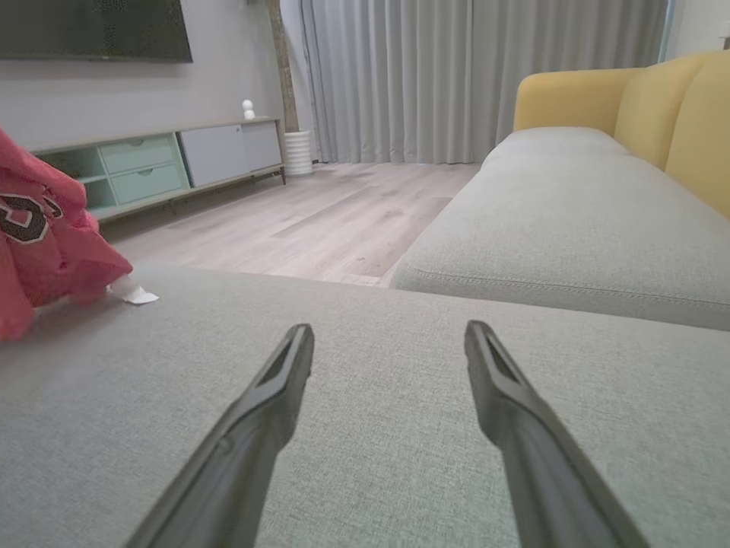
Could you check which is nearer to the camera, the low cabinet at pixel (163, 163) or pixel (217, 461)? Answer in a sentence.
In this photo, of the low cabinet at pixel (163, 163) and pixel (217, 461), the one closer to the camera is pixel (217, 461).
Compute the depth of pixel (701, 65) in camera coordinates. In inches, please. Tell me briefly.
The depth of pixel (701, 65) is 44.2 inches.
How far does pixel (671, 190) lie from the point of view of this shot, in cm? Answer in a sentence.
From where the picture was taken, pixel (671, 190) is about 76.1 centimetres away.
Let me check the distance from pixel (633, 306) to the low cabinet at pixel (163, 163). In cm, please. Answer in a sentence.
A string stretched from pixel (633, 306) to the low cabinet at pixel (163, 163) would measure 233.4 centimetres.
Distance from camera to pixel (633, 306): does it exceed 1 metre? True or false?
False
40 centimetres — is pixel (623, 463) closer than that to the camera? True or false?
True
